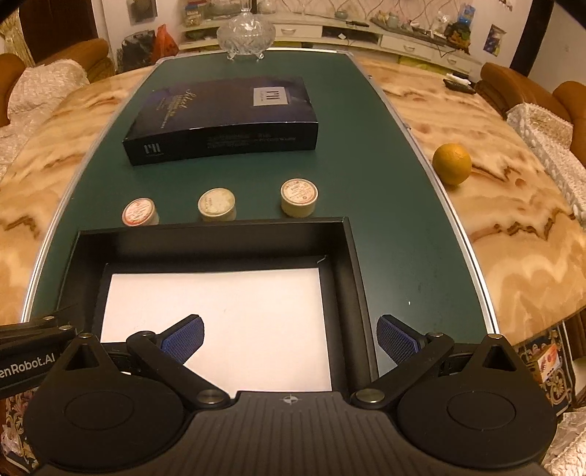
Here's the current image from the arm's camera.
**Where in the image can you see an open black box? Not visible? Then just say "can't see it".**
(351, 264)

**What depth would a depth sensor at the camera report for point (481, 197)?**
37.3 centimetres.

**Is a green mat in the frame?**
Yep.

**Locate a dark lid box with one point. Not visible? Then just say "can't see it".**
(223, 117)

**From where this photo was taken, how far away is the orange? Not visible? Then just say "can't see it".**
33.7 centimetres.

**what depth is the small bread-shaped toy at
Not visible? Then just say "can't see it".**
can't see it

